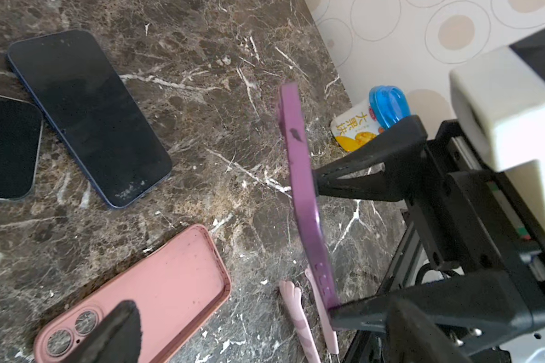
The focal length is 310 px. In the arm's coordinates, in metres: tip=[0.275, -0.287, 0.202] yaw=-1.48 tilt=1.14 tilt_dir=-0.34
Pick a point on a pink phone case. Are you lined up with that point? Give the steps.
Pink phone case: at (177, 284)
Going straight down, the gripper lands at: (77, 327)
Offset right in the image ≈ 0.073 m
Offset up in the image ≈ 0.031 m
Image right, in the arm's axes = (cos(yaw), sin(yaw)) = (cos(-1.48), sin(-1.48)) = (0.091, -0.996)
Image up, in the arm's axes = (-sin(yaw), cos(yaw)) = (0.996, 0.091)
Move = offset right × image right + offset up × image up = 0.073 × (0.091, -0.996) + 0.031 × (0.996, 0.091) = (0.038, -0.070) m
Goal = tip + move = (0.275, -0.287) + (0.038, -0.070) = (0.313, -0.357) m
Distance to move = √(0.038² + (-0.070)²) = 0.080 m
Lined up (within 0.02 m)? 0.080 ≥ 0.02, so no
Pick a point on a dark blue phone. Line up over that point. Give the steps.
Dark blue phone: at (61, 65)
Going straight down, the gripper lands at: (77, 327)
Offset right in the image ≈ -0.061 m
Offset up in the image ≈ 0.177 m
Image right, in the arm's axes = (cos(yaw), sin(yaw)) = (cos(-1.48), sin(-1.48)) = (0.091, -0.996)
Image up, in the arm's axes = (-sin(yaw), cos(yaw)) = (0.996, 0.091)
Move = offset right × image right + offset up × image up = -0.061 × (0.091, -0.996) + 0.177 × (0.996, 0.091) = (0.171, 0.077) m
Goal = tip + move = (0.275, -0.287) + (0.171, 0.077) = (0.446, -0.210) m
Distance to move = √(0.171² + 0.077²) = 0.188 m
Lined up to begin with (within 0.02 m)? 0.188 ≥ 0.02, so no
